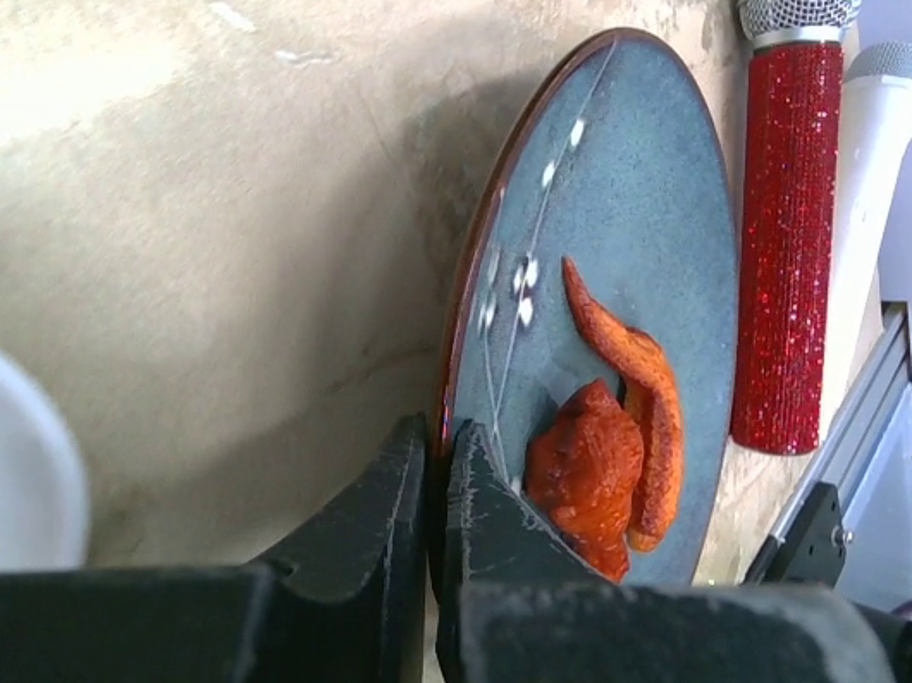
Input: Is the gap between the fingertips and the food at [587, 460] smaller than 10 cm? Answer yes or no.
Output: Yes.
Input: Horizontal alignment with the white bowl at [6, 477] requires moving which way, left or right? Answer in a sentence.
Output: The white bowl at [6, 477] lies to the gripper's left.
